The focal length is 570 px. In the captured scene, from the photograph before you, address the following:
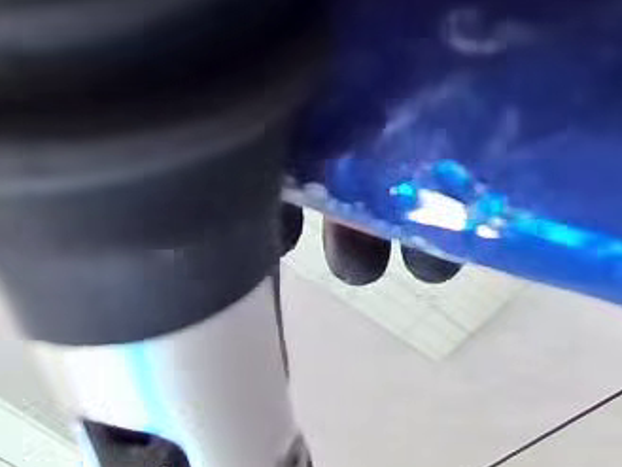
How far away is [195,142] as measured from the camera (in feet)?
0.232

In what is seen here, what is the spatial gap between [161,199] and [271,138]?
0.017 m

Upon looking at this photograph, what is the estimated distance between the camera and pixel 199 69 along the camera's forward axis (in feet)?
0.224

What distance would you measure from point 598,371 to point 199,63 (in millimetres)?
612

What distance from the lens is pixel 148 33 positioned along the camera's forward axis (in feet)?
0.207

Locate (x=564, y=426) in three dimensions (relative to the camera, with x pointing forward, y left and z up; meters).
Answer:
(0.634, -0.288, -0.219)

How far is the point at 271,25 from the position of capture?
0.232ft

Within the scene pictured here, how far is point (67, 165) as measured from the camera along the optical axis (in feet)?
0.227

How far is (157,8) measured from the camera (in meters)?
0.061

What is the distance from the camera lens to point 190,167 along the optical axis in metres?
0.074

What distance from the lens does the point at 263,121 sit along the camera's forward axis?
2.91 inches

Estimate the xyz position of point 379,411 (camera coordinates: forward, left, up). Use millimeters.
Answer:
(763, -91, -235)

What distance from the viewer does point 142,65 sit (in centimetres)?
6.6

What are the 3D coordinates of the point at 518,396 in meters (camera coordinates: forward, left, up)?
(0.636, -0.236, -0.184)

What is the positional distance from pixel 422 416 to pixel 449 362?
0.115 meters

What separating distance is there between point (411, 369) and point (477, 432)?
11.8 centimetres
